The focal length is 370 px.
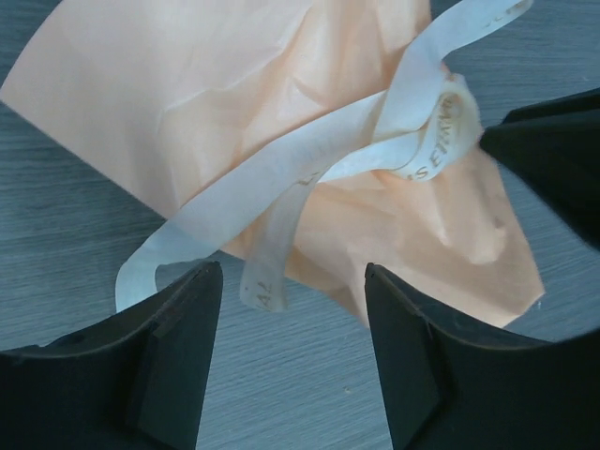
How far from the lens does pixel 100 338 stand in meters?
0.075

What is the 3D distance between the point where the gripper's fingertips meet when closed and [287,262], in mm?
23

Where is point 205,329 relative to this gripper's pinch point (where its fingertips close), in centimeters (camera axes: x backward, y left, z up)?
(2.7, 2.8, -1.6)

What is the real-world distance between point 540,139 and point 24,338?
28.3 cm

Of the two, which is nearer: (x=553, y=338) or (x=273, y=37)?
(x=273, y=37)

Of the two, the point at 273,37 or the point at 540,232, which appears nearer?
the point at 273,37

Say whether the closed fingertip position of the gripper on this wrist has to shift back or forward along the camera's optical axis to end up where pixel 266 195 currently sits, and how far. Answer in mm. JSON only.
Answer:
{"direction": "forward", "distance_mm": 21}

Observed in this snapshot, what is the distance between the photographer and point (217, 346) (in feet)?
0.785

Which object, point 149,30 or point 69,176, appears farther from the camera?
point 69,176

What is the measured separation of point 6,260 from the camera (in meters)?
0.190

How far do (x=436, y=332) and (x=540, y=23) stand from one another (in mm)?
384

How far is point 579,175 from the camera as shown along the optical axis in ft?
0.550

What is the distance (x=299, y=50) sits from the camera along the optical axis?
0.610 feet

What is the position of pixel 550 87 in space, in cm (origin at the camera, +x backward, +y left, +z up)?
(-34.9, -24.0, 13.4)

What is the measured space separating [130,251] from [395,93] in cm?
17.3

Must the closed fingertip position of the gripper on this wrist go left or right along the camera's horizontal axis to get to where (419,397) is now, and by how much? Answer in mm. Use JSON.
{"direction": "right", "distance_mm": 31}

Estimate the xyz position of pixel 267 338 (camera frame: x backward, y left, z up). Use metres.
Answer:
(-0.253, 0.023, -0.077)

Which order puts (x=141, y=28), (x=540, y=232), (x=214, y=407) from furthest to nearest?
(x=540, y=232), (x=214, y=407), (x=141, y=28)

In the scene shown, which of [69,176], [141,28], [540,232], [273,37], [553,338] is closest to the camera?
[141,28]

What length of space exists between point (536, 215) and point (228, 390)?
1.064 feet

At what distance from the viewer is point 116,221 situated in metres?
0.210

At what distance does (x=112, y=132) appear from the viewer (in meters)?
0.162

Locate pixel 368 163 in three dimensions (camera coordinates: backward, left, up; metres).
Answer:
(-0.187, -0.034, 0.032)

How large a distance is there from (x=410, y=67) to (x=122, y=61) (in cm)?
14.4

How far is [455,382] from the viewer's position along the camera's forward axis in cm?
6.5

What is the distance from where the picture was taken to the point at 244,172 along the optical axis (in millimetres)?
169
